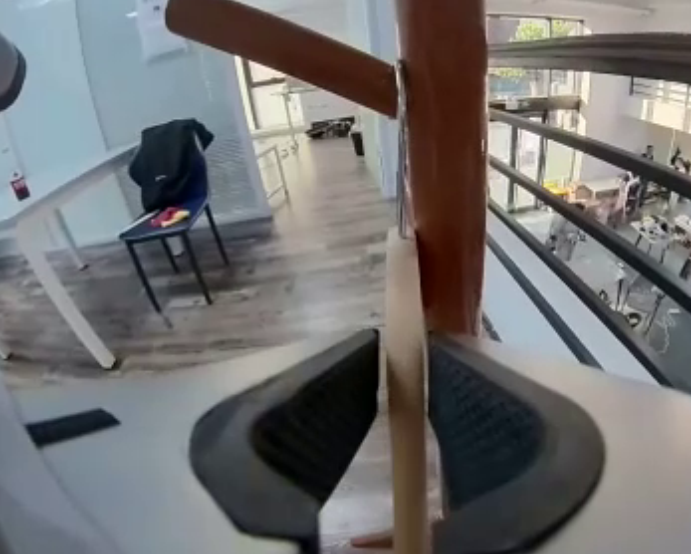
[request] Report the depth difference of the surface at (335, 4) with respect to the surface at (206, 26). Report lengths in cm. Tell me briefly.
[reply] That's about 270.7 cm.
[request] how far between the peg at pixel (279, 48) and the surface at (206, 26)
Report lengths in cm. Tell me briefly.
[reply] It comes to 2.7 cm.
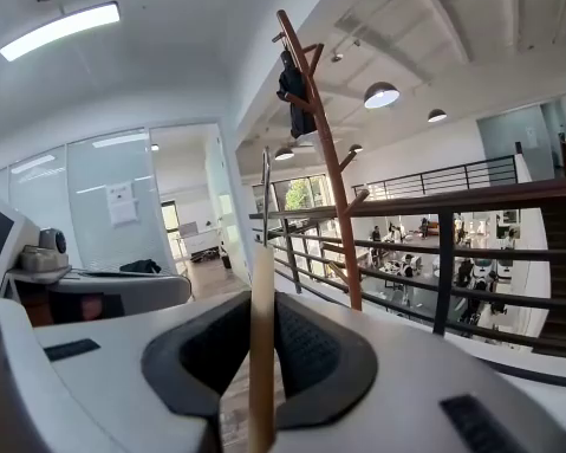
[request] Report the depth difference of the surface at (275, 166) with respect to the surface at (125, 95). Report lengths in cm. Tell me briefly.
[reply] That's about 416.0 cm.
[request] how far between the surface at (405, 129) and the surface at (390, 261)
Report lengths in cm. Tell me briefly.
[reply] It comes to 406.4 cm.
